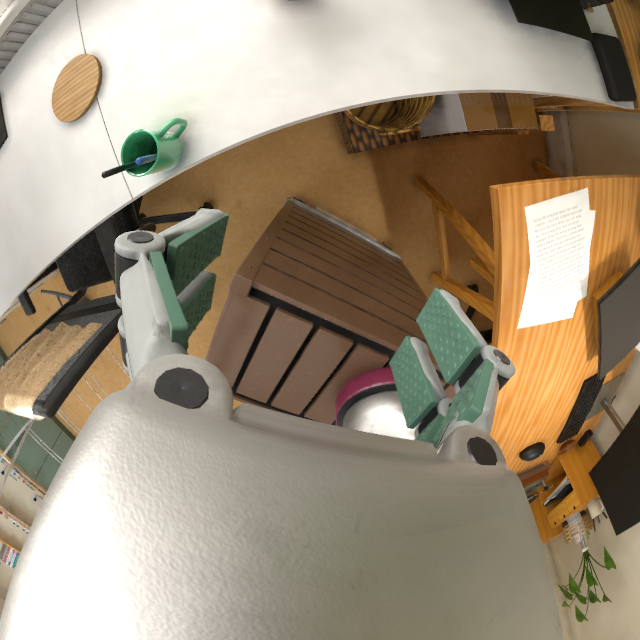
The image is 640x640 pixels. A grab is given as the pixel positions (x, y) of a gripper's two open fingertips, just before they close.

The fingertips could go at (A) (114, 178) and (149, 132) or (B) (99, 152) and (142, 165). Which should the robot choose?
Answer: A

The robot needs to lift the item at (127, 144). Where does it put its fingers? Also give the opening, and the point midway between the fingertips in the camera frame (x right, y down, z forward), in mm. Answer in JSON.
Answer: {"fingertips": [[115, 130], [124, 186]], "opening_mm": 90, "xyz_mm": [-284, -229, 286]}

